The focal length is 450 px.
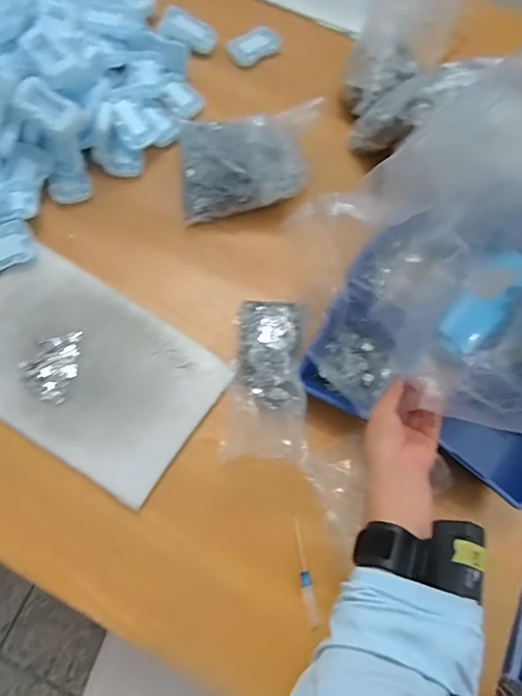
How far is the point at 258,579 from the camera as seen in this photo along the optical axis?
1.604ft

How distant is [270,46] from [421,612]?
0.846 metres

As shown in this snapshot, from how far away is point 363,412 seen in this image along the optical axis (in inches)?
20.13

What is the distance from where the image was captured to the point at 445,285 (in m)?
0.571

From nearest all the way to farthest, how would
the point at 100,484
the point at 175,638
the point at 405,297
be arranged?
the point at 175,638, the point at 100,484, the point at 405,297

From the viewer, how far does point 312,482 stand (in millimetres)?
497

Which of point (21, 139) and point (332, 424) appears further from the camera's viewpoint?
point (21, 139)

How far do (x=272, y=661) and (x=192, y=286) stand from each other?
1.479ft

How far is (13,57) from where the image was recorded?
580 mm

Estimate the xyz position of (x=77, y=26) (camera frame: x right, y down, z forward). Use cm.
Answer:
(-26.8, -46.9, 65.2)

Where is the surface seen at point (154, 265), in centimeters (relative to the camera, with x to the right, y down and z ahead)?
(-15.0, -11.6, 63.0)

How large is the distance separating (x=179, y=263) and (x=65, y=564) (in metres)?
0.394

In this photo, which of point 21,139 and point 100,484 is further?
point 21,139

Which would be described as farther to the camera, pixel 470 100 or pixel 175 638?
pixel 470 100

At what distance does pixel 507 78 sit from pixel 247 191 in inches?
13.17

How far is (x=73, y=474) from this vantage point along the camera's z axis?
1.720 feet

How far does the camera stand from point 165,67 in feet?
2.361

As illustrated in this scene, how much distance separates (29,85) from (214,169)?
25.4 centimetres

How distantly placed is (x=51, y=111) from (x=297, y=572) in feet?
2.126

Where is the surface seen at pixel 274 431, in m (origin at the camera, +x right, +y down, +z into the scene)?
(0.014, 0.090, 0.480)

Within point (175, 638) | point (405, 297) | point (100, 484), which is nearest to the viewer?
point (175, 638)

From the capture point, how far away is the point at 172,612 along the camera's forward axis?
467 mm

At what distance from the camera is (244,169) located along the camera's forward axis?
0.606m
